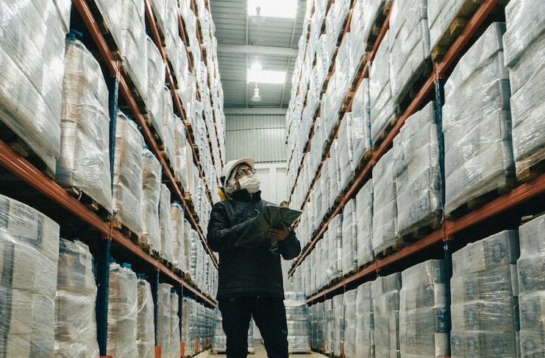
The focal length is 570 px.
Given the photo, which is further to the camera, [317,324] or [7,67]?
[317,324]

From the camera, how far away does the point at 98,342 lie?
4184 mm

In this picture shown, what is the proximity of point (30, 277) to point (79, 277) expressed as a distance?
36.3 inches

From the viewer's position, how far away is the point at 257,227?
3232 millimetres

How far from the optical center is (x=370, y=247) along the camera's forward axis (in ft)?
21.3

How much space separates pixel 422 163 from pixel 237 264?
1.94 m

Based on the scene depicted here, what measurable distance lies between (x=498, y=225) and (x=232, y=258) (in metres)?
2.54

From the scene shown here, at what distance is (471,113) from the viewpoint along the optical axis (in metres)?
3.71

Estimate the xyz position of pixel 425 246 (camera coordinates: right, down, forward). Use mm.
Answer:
(1280, 564, 4866)

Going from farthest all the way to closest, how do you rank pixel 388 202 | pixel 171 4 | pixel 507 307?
1. pixel 171 4
2. pixel 388 202
3. pixel 507 307

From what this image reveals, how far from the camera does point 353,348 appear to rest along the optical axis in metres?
7.29

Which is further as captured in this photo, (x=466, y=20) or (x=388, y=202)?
(x=388, y=202)

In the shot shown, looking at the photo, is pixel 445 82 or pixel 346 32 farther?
pixel 346 32

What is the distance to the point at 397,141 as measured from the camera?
17.3ft

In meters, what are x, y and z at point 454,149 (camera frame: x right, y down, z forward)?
(1.25, -0.20, 3.99)

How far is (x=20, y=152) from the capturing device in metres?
2.88

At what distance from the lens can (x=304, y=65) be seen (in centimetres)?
1239

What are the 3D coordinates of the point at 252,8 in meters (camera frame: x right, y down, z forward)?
(-0.51, -4.31, 14.51)

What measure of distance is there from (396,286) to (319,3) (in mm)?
5844

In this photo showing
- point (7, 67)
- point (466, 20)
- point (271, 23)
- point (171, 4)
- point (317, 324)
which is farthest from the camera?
point (271, 23)

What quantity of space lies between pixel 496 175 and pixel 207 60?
9004 millimetres

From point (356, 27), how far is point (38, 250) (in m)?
4.97

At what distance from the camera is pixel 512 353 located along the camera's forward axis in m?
3.25
